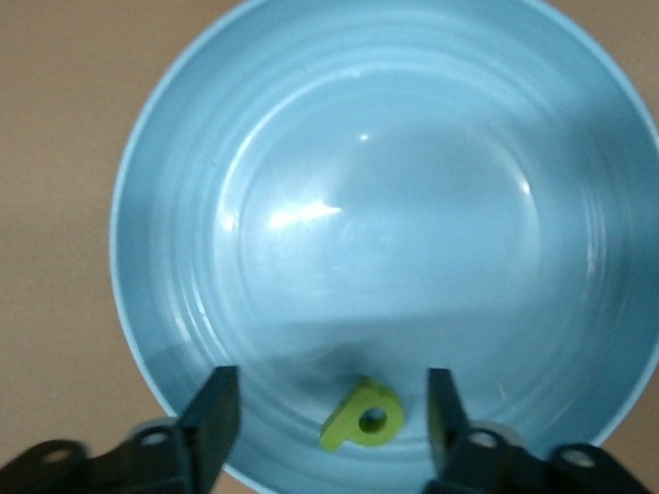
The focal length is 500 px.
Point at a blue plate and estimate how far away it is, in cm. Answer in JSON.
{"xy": [393, 173], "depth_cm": 19.4}
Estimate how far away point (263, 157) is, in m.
0.20
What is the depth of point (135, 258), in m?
0.18
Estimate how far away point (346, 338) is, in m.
0.20
